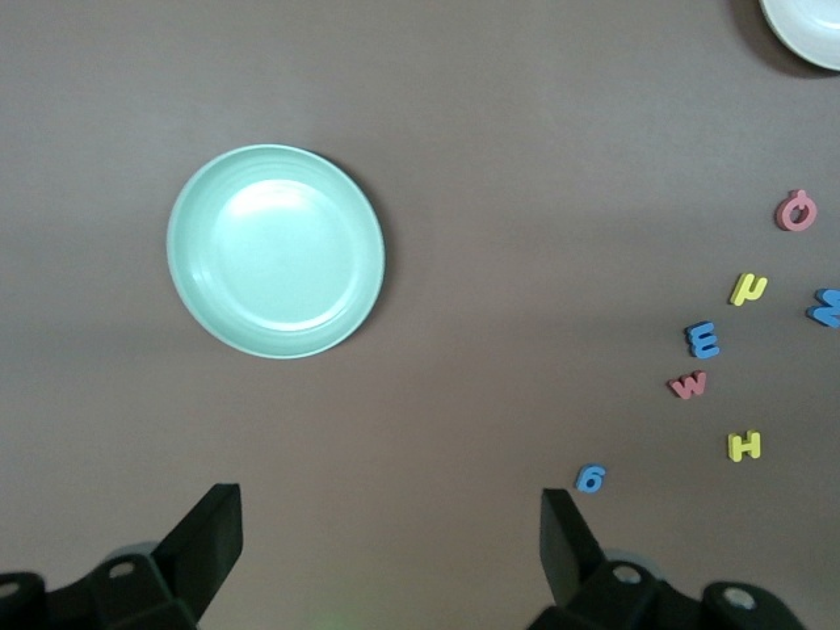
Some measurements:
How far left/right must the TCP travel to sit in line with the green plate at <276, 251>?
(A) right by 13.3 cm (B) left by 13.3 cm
B
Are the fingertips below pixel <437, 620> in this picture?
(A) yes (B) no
B
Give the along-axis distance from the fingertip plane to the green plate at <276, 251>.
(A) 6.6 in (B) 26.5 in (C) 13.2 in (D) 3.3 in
C
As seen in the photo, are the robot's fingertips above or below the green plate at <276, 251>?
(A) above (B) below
B
